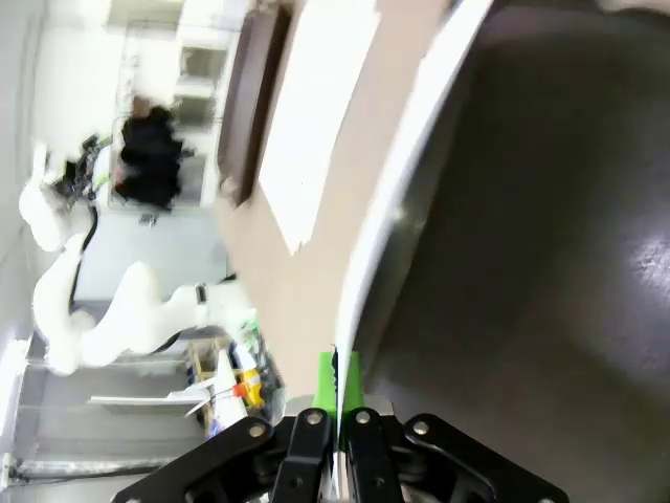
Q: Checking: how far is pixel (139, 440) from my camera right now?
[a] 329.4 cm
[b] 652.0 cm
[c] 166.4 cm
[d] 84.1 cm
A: [a]
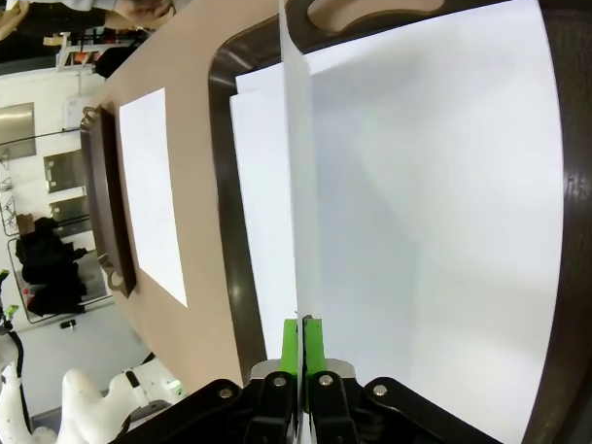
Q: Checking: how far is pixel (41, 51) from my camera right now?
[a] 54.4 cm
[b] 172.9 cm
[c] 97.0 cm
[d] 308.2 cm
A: [d]
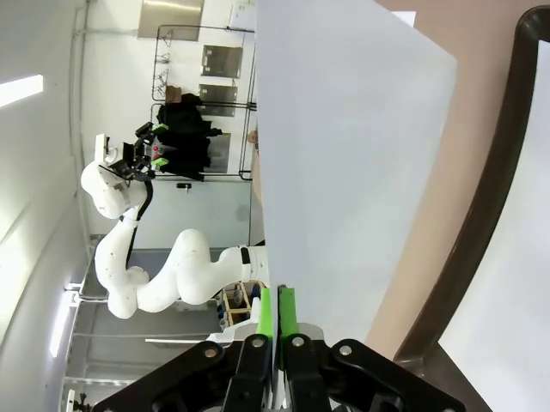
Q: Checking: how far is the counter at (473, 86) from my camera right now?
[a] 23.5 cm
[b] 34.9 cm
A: [a]
